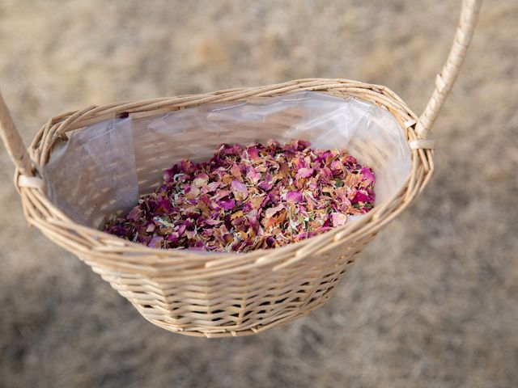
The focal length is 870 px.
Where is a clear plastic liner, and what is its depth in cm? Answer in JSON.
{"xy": [199, 133], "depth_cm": 56.3}
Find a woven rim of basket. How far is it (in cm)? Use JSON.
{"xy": [196, 259], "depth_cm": 43.4}
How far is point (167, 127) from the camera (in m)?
0.553
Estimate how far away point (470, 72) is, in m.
0.712
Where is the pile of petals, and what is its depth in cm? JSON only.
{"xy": [251, 198], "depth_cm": 54.4}
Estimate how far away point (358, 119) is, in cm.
55.2
